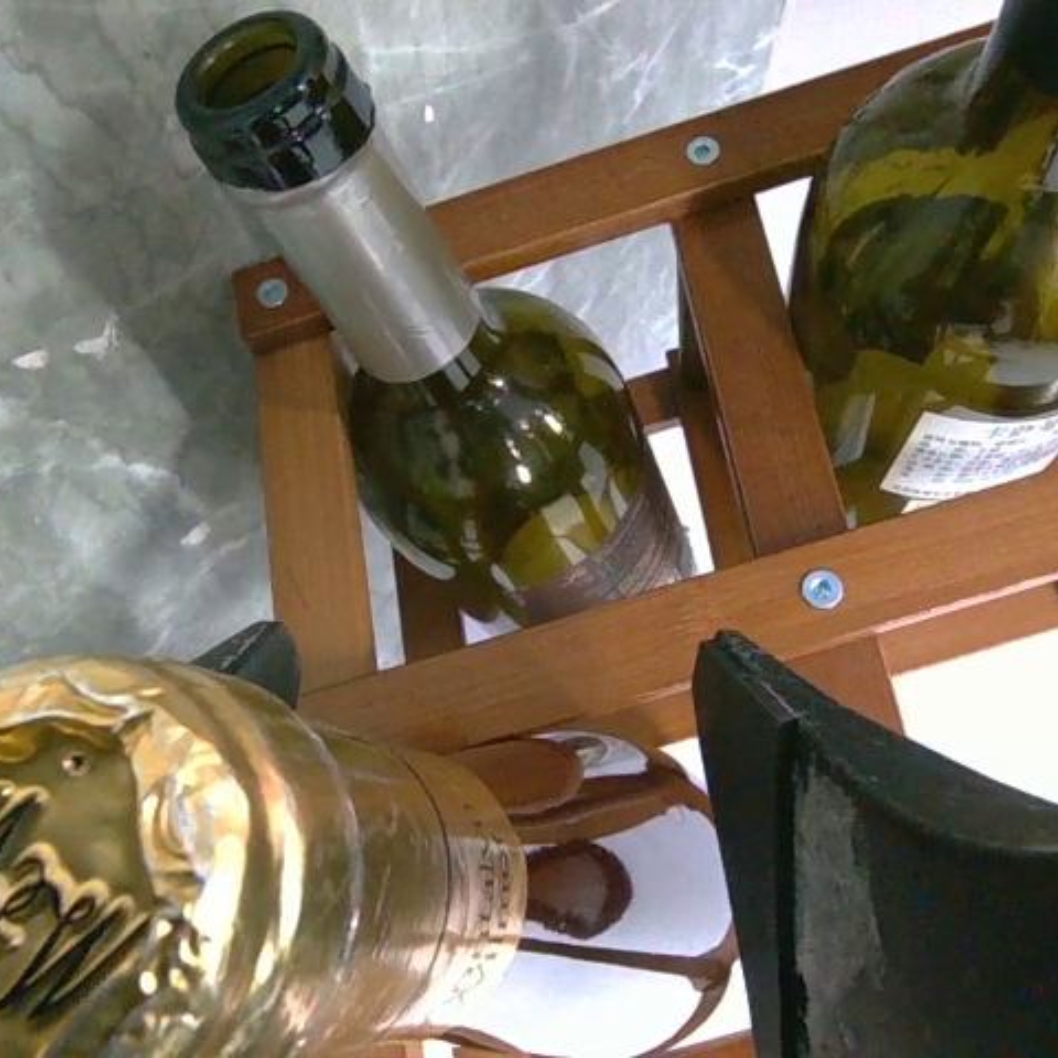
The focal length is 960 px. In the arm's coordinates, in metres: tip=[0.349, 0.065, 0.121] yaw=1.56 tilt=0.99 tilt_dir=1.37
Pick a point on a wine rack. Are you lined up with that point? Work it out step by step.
Wine rack: at (1041, 552)
Spot straight below the gripper: (4, 337)
Error right in the picture ≈ 0.077 m
Error up in the picture ≈ -0.018 m
Picture right, in the arm's axes = (cos(yaw), sin(yaw)) = (cos(1.56), sin(1.56)) = (0.011, 1.000)
Picture up, in the arm's axes = (-sin(yaw), cos(yaw)) = (-1.000, 0.011)
Move = error right × picture right + error up × picture up = 0.077 × (0.011, 1.000) + (-0.018) × (-1.000, 0.011) = (0.019, 0.077) m
Target = tip + move = (0.349, 0.065) + (0.019, 0.077) = (0.368, 0.142) m
Length of the move = √(0.019² + 0.077²) = 0.079 m
Lined up (within 0.02 m)? 0.079 ≥ 0.02, so no
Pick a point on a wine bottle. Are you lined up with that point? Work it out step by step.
Wine bottle: at (1010, 199)
Spot straight below the gripper: (4, 337)
Error right in the picture ≈ 0.100 m
Error up in the picture ≈ 0.031 m
Picture right, in the arm's axes = (cos(yaw), sin(yaw)) = (cos(1.56), sin(1.56)) = (0.011, 1.000)
Picture up, in the arm's axes = (-sin(yaw), cos(yaw)) = (-1.000, 0.011)
Move = error right × picture right + error up × picture up = 0.100 × (0.011, 1.000) + 0.031 × (-1.000, 0.011) = (-0.030, 0.100) m
Target = tip + move = (0.349, 0.065) + (-0.030, 0.100) = (0.319, 0.165) m
Length of the move = √((-0.030)² + 0.100²) = 0.104 m
Lined up (within 0.02 m)? 0.104 ≥ 0.02, so no
